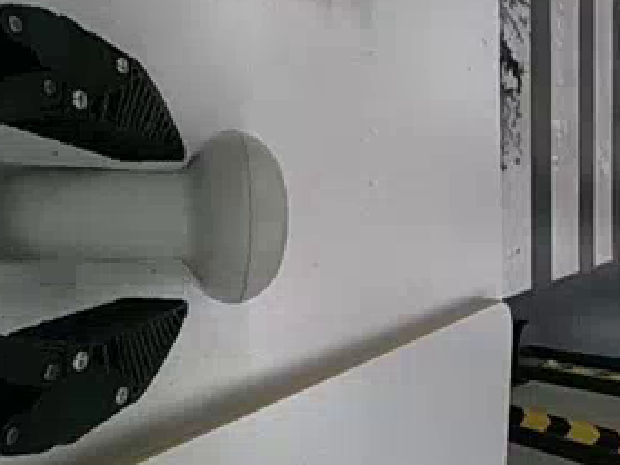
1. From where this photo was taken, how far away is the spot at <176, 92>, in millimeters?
227 mm
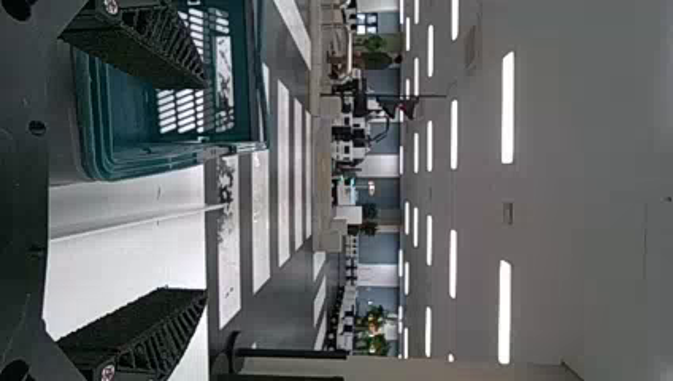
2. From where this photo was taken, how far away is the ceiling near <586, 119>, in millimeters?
2594 mm
